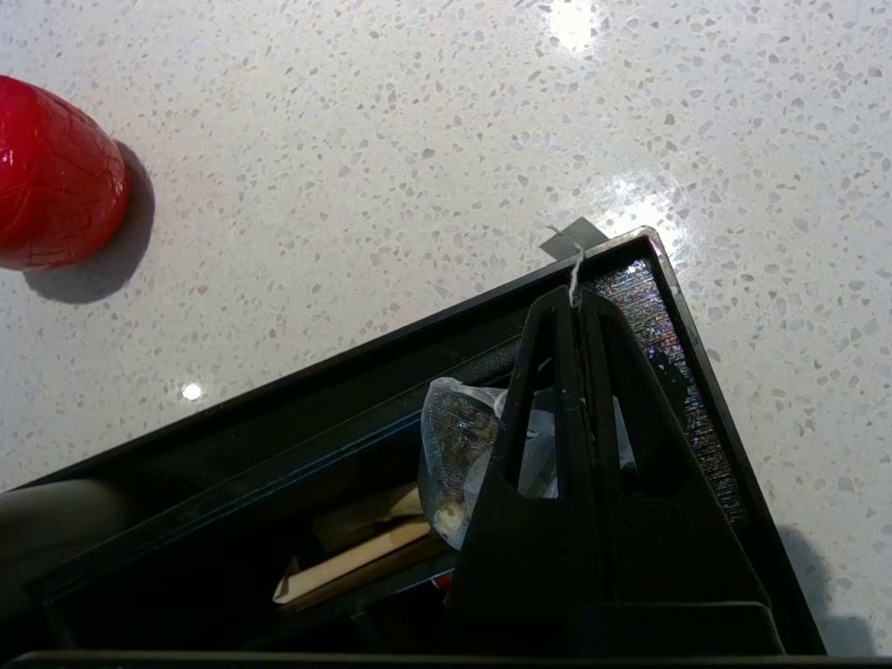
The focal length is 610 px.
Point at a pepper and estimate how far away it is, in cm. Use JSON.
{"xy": [20, 172], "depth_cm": 20.4}
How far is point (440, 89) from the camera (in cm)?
22.5
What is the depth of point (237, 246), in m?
0.244
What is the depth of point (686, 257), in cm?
20.6
